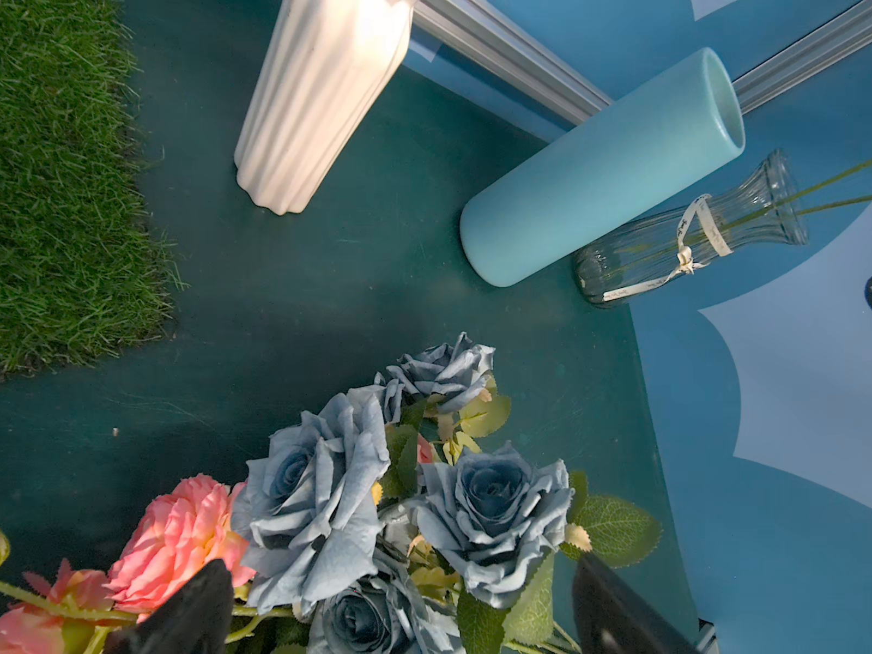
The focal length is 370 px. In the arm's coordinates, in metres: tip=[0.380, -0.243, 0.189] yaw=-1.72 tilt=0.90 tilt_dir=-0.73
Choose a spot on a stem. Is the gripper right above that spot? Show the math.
Stem: at (18, 593)
Spot straight below the gripper: (308, 523)
Gap right in the image ~ -0.093 m
Gap up in the image ~ -0.025 m
Image right, in the arm's axes = (cos(yaw), sin(yaw)) = (cos(-1.72), sin(-1.72)) = (-0.149, -0.989)
Image up, in the arm's axes = (-sin(yaw), cos(yaw)) = (0.989, -0.149)
Move = gap right * image right + gap up * image up = -0.093 * (-0.149, -0.989) + (-0.025) * (0.989, -0.149) = (-0.011, 0.096) m
New position = tip + move = (0.380, -0.243) + (-0.011, 0.096) = (0.369, -0.147) m
Length of the move = sqrt((-0.011)**2 + 0.096**2) = 0.097 m
Lined up (within 0.02 m)? 0.097 >= 0.02, so no
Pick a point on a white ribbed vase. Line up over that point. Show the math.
White ribbed vase: at (338, 48)
Spot straight below the gripper: (308, 523)
Gap right in the image ~ -0.012 m (as if seen from straight overhead; perspective puts the point's pixel right of the landing spot)
Gap up in the image ~ 0.180 m
Image right, in the arm's axes = (cos(yaw), sin(yaw)) = (cos(-1.72), sin(-1.72)) = (-0.149, -0.989)
Image up, in the arm's axes = (-sin(yaw), cos(yaw)) = (0.989, -0.149)
Move = gap right * image right + gap up * image up = -0.012 * (-0.149, -0.989) + 0.180 * (0.989, -0.149) = (0.180, -0.015) m
New position = tip + move = (0.380, -0.243) + (0.180, -0.015) = (0.560, -0.258) m
Length of the move = sqrt(0.180**2 + (-0.015)**2) = 0.181 m
Lined up to begin with (within 0.02 m)? 0.181 >= 0.02, so no
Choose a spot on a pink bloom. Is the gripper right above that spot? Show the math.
Pink bloom: at (185, 534)
Spot straight below the gripper: (308, 523)
Gap right in the image ~ -0.037 m
Gap up in the image ~ -0.007 m
Image right, in the arm's axes = (cos(yaw), sin(yaw)) = (cos(-1.72), sin(-1.72)) = (-0.149, -0.989)
Image up, in the arm's axes = (-sin(yaw), cos(yaw)) = (0.989, -0.149)
Move = gap right * image right + gap up * image up = -0.037 * (-0.149, -0.989) + (-0.007) * (0.989, -0.149) = (-0.001, 0.038) m
New position = tip + move = (0.380, -0.243) + (-0.001, 0.038) = (0.379, -0.205) m
Length of the move = sqrt((-0.001)**2 + 0.038**2) = 0.038 m
Lined up (within 0.02 m)? 0.038 >= 0.02, so no
